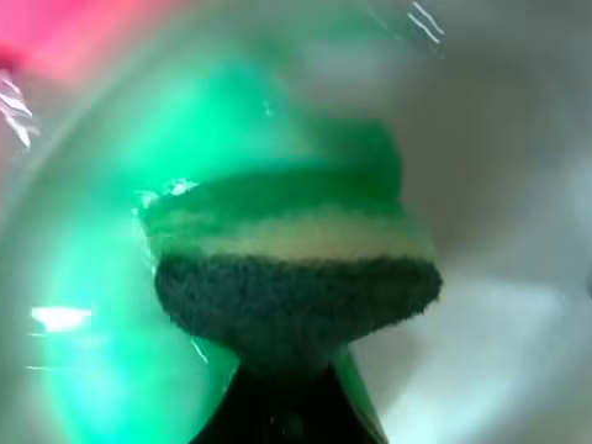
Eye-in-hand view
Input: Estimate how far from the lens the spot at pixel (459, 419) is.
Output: 130 millimeters
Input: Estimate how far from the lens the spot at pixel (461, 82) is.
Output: 86 millimeters
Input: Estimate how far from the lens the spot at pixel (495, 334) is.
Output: 119 millimeters
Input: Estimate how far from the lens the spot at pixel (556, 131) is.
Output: 97 millimeters
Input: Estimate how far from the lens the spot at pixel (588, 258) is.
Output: 117 millimeters
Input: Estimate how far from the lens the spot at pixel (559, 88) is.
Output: 92 millimeters
